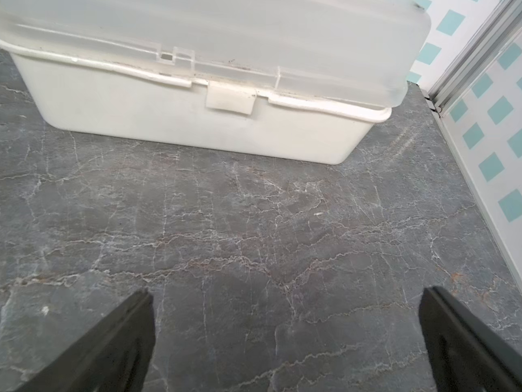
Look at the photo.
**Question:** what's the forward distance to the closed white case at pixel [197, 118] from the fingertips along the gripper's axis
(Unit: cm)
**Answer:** 13.7 centimeters

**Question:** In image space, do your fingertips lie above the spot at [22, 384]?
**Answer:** yes

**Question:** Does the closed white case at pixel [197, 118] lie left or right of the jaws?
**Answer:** left

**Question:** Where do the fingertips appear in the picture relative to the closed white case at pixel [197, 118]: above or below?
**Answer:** below

